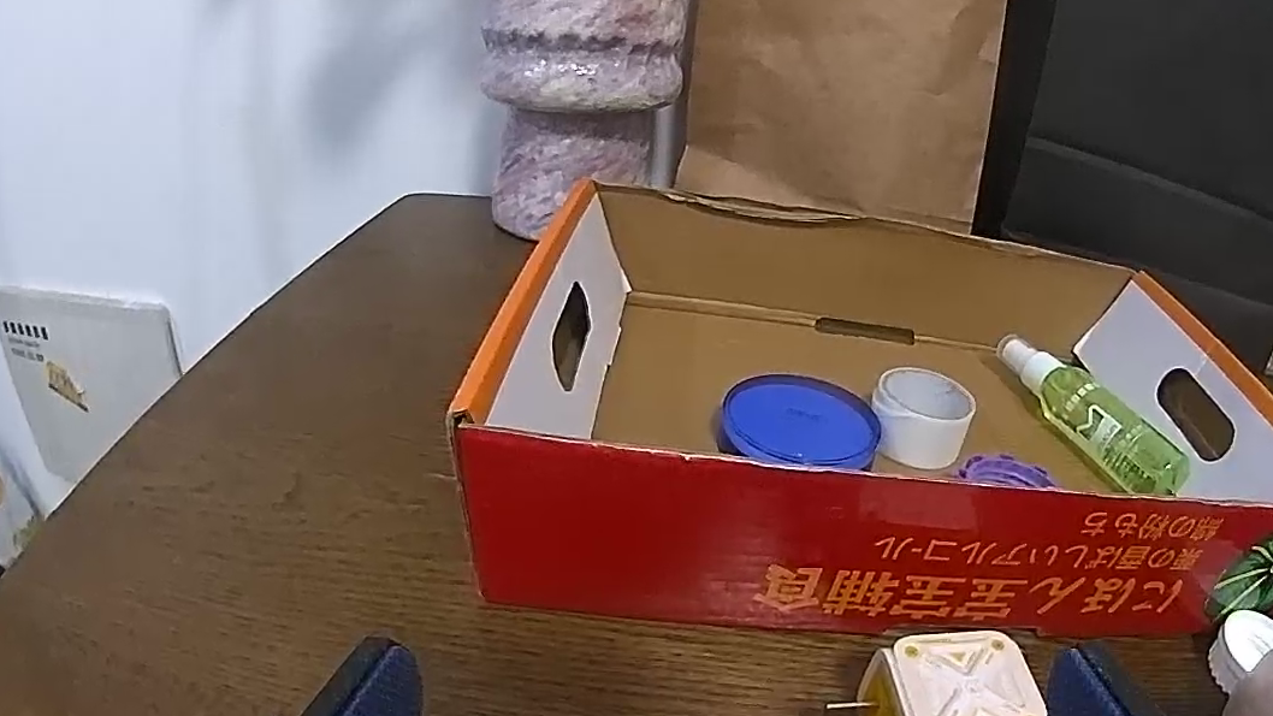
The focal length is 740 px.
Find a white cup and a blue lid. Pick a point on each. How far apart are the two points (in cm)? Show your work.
White cup: pixel (924, 416), depth ≈ 29.8 cm
Blue lid: pixel (800, 419), depth ≈ 29.9 cm
Offset in the image plane ≈ 5.1 cm
Depth offset = 29.9 - 29.8 = 0.1 cm
Total distance = sqrt(offset in the image plane^2 + depth offset^2) = sqrt(5.1^2 + 0.1^2) = 5.1 cm
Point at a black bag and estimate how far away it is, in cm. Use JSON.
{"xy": [1171, 74], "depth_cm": 36.6}
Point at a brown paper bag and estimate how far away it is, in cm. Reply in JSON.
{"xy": [840, 49], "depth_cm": 42.3}
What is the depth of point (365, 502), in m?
0.247
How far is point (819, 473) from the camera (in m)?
0.185
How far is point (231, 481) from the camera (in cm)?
24.2
